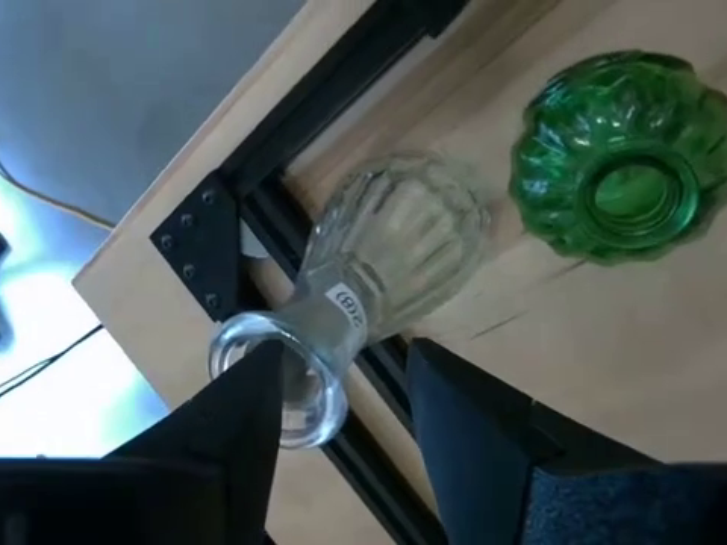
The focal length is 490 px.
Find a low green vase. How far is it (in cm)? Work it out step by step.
Location: (623, 152)
Edges: (545, 86), (697, 230)
Apparent size = sqrt((697 - 545)^2 + (230 - 86)^2) = 209 px
True size: about 6.0 cm
Depth = focal length * true size / apparent size = 490 * 6.0 / 209 = 14.1 cm
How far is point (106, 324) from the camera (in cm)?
33.4
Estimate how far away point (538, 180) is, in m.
0.15
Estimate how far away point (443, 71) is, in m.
0.20
